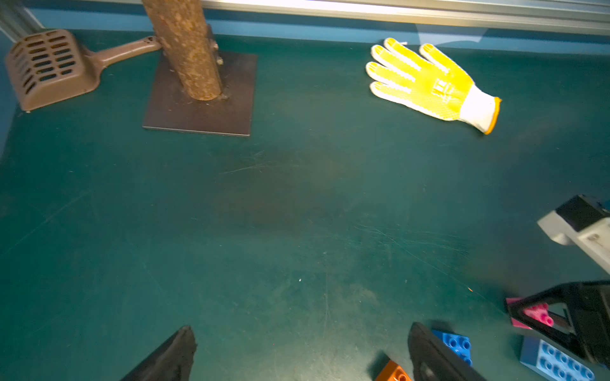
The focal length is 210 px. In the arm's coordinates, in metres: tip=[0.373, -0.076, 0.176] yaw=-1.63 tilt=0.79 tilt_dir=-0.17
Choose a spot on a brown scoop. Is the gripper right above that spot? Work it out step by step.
Brown scoop: at (54, 69)
Where the gripper would land: (286, 293)
Offset right in the image ~ -0.317 m
Offset up in the image ~ 0.267 m
Image right, in the arm's axes = (cos(yaw), sin(yaw)) = (cos(-1.63), sin(-1.63)) = (-0.059, -0.998)
Image up, in the arm's axes = (-sin(yaw), cos(yaw)) = (0.998, -0.059)
Move = offset right * image right + offset up * image up = -0.317 * (-0.059, -0.998) + 0.267 * (0.998, -0.059) = (0.285, 0.301) m
New position = tip + move = (0.373, -0.076) + (0.285, 0.301) = (0.658, 0.225) m
Distance to move = sqrt(0.285**2 + 0.301**2) = 0.415 m
Lined up (within 0.02 m)? 0.415 >= 0.02, so no
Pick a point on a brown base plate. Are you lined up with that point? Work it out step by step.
Brown base plate: at (221, 115)
Where the gripper would land: (286, 293)
Offset right in the image ~ -0.100 m
Offset up in the image ~ 0.226 m
Image right, in the arm's axes = (cos(yaw), sin(yaw)) = (cos(-1.63), sin(-1.63)) = (-0.059, -0.998)
Image up, in the arm's axes = (-sin(yaw), cos(yaw)) = (0.998, -0.059)
Move = offset right * image right + offset up * image up = -0.100 * (-0.059, -0.998) + 0.226 * (0.998, -0.059) = (0.231, 0.086) m
New position = tip + move = (0.373, -0.076) + (0.231, 0.086) = (0.604, 0.010) m
Distance to move = sqrt(0.231**2 + 0.086**2) = 0.246 m
Lined up (within 0.02 m)? 0.246 >= 0.02, so no
